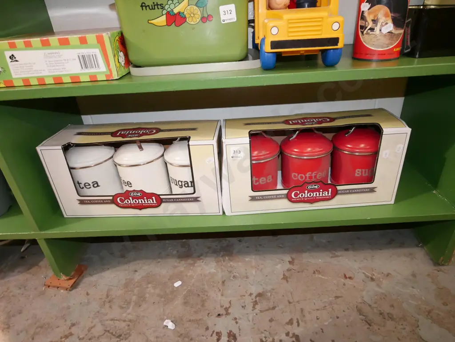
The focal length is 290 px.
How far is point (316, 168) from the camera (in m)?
0.581
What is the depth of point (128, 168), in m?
0.594
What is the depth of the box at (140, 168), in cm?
65.6
